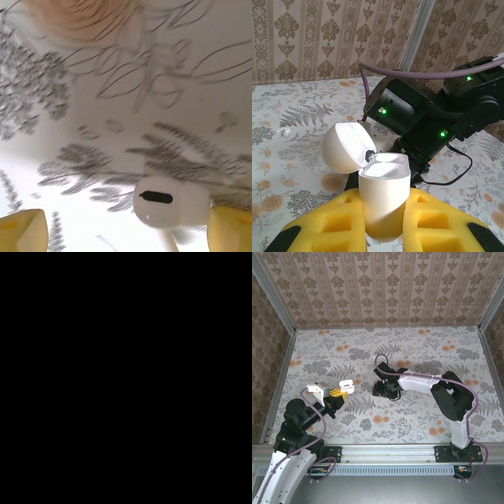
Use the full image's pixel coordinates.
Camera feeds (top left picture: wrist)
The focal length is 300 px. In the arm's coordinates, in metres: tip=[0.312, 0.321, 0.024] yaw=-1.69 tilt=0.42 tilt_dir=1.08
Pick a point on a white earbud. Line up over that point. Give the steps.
White earbud: pixel (170, 203)
Spot straight below the gripper: (131, 215)
Offset right in the picture ≈ 0.012 m
Offset up in the picture ≈ 0.007 m
Picture right, in the arm's axes = (cos(yaw), sin(yaw)) = (cos(-1.69), sin(-1.69)) = (-0.119, -0.993)
Picture up, in the arm's axes = (-sin(yaw), cos(yaw)) = (0.993, -0.119)
Move = offset right * picture right + offset up * picture up = 0.012 * (-0.119, -0.993) + 0.007 * (0.993, -0.119) = (0.006, -0.013) m
Goal = tip + move = (0.312, 0.321) + (0.006, -0.013) = (0.318, 0.308) m
Length of the move = sqrt(0.006^2 + (-0.013)^2) = 0.014 m
Already lined up (within 0.02 m)? 0.014 < 0.02, so yes
